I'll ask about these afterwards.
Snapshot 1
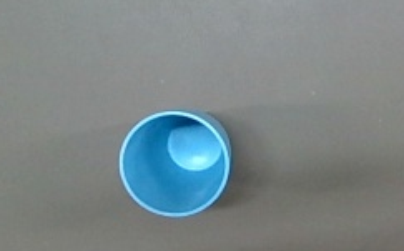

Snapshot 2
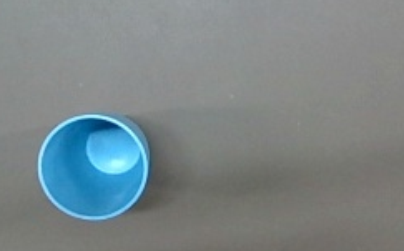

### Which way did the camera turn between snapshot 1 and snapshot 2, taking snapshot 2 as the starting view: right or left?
Left.

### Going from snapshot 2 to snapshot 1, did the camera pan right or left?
Left.

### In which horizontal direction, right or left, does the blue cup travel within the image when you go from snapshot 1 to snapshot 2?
Left.

